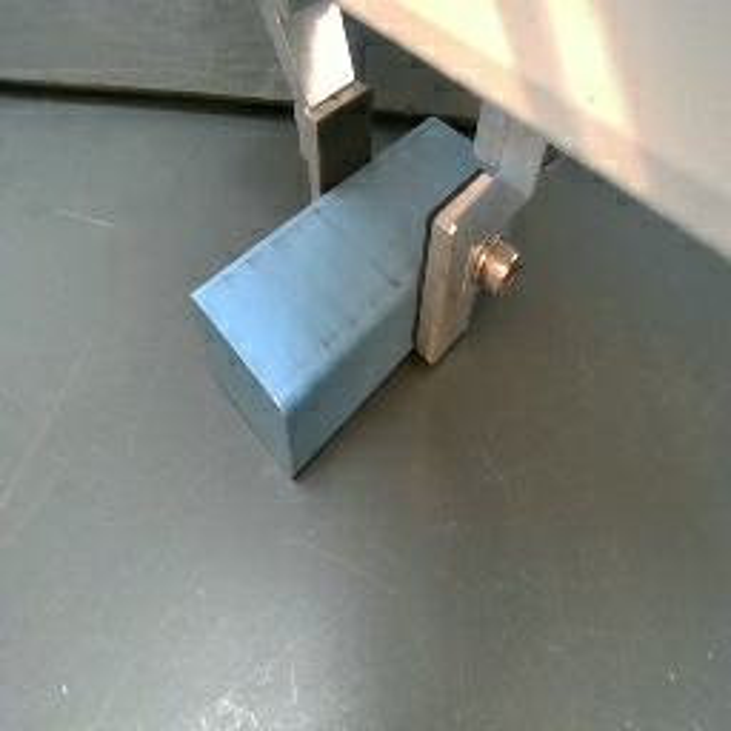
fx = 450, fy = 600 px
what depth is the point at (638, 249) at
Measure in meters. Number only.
0.167
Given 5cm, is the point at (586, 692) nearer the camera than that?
Nope.
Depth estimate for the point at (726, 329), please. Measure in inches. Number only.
5.8
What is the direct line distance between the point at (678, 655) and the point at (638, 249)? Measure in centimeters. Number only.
11.2
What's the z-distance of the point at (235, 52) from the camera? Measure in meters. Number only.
0.211
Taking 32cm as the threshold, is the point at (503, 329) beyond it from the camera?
Nope.
